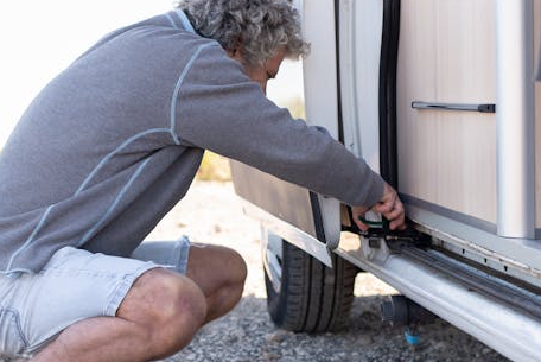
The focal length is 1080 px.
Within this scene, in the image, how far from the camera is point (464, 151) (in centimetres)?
283

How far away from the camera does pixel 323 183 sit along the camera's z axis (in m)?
2.95

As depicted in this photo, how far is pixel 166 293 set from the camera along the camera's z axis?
2804 millimetres

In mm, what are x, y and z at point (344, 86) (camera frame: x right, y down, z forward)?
(230, -295, 3384)

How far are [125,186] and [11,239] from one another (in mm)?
337

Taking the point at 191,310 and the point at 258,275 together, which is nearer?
the point at 191,310

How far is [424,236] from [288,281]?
1123 mm

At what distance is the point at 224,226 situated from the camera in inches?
285

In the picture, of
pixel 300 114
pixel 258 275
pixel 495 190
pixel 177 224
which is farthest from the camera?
pixel 177 224

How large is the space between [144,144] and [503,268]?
99cm

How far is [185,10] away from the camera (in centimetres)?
310

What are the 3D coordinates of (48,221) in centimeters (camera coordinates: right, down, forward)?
(-60, 11, 289)

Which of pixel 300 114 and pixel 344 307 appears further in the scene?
pixel 344 307

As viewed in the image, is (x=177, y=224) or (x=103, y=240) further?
(x=177, y=224)

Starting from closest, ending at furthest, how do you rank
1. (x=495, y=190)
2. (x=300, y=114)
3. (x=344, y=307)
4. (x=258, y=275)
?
(x=495, y=190)
(x=300, y=114)
(x=344, y=307)
(x=258, y=275)

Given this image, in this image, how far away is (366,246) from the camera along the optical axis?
11.1ft

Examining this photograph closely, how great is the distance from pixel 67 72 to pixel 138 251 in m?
0.66

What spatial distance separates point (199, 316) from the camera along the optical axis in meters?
2.89

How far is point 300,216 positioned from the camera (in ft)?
11.6

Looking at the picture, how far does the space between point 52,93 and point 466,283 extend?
123 cm

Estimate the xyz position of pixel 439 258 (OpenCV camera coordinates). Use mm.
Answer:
(487, 223, 3128)

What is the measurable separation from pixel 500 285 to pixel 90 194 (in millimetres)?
1096

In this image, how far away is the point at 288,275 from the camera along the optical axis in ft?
14.4
